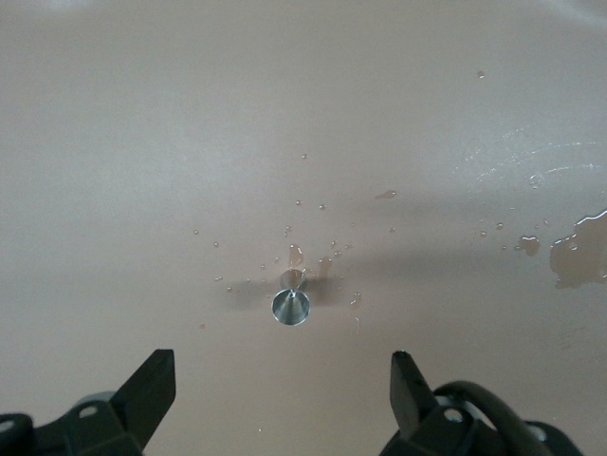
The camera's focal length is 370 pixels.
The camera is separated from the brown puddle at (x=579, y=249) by 57cm.
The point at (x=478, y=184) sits 55cm from the camera.
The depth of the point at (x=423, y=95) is 54cm.
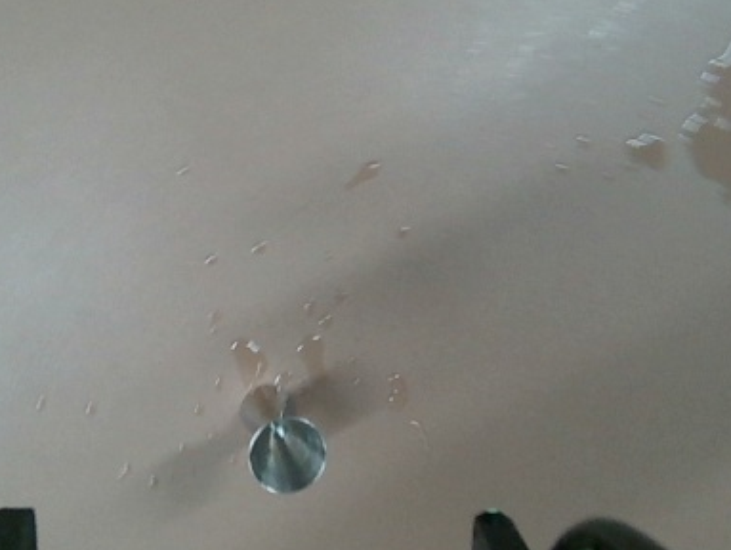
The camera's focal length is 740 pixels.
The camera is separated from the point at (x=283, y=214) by 56cm.
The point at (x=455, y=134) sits 58cm from the camera.
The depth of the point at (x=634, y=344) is 63cm.
